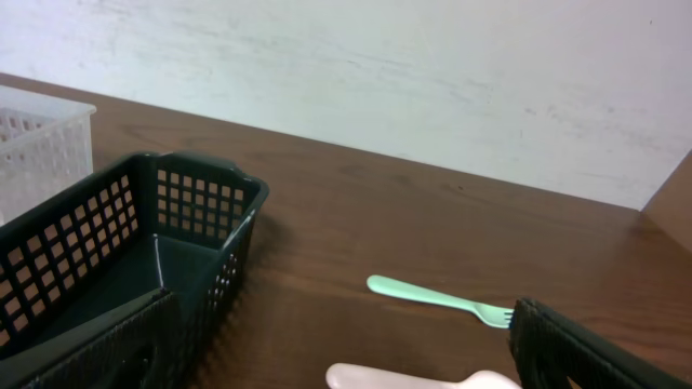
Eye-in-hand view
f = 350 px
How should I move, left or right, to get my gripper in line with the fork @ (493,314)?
Right.
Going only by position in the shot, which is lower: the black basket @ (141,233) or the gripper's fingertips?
The gripper's fingertips.
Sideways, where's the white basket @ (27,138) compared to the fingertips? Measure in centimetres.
Left by 25.6 centimetres.
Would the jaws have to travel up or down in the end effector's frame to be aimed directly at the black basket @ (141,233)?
Down.
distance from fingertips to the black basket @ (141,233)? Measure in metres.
Around 0.301 metres.
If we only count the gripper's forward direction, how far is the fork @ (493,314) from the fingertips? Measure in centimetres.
Around 19.0 centimetres.
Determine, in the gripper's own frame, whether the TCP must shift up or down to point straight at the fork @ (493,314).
Down.
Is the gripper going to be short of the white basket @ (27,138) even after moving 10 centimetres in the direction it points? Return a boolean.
True
